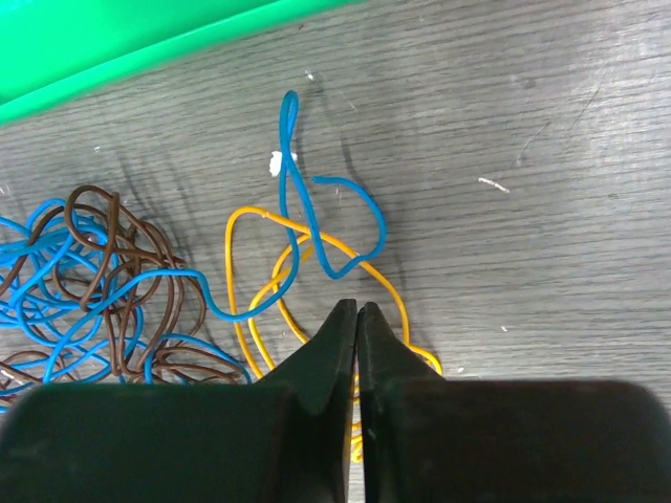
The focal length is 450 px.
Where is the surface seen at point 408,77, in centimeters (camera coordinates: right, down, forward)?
(2.0, -4.8, 12.3)

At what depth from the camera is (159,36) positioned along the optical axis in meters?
0.098

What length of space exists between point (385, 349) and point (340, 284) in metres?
0.059

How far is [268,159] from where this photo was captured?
0.143 meters

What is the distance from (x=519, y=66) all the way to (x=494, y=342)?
0.291ft

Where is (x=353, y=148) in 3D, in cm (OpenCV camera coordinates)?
(0.6, -3.1, 13.5)

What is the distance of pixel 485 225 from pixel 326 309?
6.3cm

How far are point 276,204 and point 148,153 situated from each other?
45 mm

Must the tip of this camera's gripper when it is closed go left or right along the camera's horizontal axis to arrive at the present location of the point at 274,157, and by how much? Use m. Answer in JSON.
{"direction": "left", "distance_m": 0.025}

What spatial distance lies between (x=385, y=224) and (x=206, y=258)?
66mm

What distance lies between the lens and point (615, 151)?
0.119m

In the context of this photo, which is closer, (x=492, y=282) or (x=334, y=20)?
(x=334, y=20)

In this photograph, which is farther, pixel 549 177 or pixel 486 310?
pixel 486 310

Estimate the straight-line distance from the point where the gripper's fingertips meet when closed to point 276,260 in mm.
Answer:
33

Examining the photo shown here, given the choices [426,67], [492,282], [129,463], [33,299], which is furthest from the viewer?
[33,299]

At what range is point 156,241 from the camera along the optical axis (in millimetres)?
158

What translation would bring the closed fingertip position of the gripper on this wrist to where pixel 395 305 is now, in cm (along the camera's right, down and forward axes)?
(1.4, -0.1, 0.7)

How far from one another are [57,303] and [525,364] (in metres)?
0.168

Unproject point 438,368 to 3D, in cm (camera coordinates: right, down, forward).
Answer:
(3.8, 4.2, 16.2)

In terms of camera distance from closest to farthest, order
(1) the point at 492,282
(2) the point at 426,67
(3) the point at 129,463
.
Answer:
1. (3) the point at 129,463
2. (2) the point at 426,67
3. (1) the point at 492,282

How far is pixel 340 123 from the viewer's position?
133 mm

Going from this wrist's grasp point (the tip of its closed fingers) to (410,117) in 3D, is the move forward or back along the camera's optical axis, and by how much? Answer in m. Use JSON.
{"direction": "back", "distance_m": 0.021}

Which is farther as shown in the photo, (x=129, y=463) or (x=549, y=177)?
(x=549, y=177)

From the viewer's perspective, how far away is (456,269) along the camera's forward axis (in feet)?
0.476

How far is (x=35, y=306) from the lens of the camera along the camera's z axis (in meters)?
0.173

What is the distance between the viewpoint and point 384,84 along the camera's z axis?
0.412 ft

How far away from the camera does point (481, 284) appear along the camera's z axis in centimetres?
14.5
